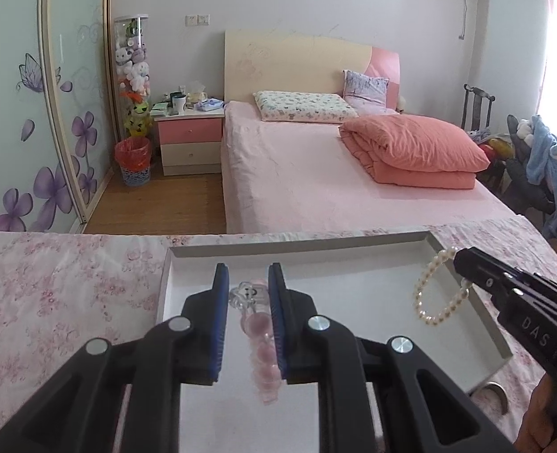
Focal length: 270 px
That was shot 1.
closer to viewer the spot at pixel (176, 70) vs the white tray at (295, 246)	The white tray at (295, 246)
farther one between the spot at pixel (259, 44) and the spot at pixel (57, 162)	The spot at pixel (259, 44)
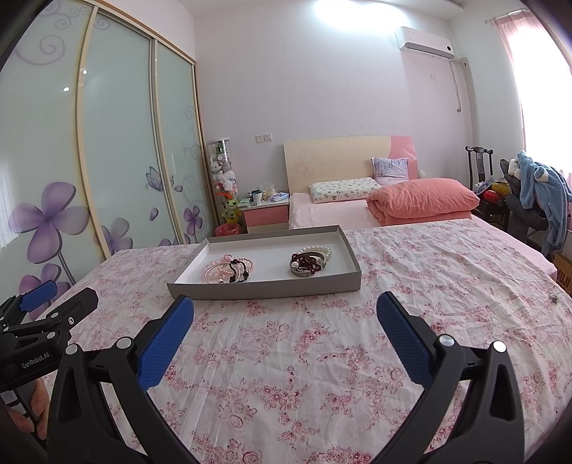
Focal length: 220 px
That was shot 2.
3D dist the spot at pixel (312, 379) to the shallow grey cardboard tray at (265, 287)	0.16 metres
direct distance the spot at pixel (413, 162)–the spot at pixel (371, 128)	0.60 metres
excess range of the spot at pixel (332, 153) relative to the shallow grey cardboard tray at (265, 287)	1.83 metres
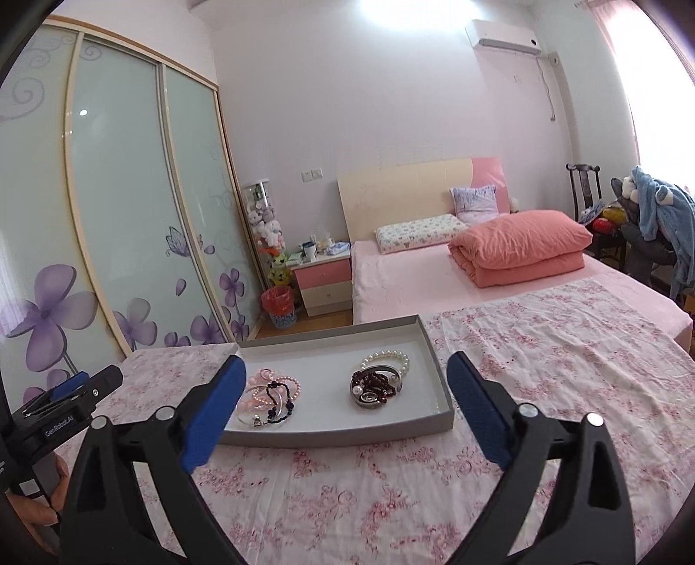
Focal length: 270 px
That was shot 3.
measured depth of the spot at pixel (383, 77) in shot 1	1.91 metres
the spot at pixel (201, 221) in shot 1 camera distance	1.47 metres
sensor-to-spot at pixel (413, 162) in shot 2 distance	2.06 metres
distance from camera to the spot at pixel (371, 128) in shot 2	2.08 metres
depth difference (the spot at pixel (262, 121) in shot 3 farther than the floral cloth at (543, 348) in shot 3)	1.64 metres
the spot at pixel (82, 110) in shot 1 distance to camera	1.19 metres
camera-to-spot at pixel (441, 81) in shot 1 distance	2.11 metres
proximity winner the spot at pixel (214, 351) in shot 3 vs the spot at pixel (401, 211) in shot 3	The spot at pixel (214, 351) in shot 3
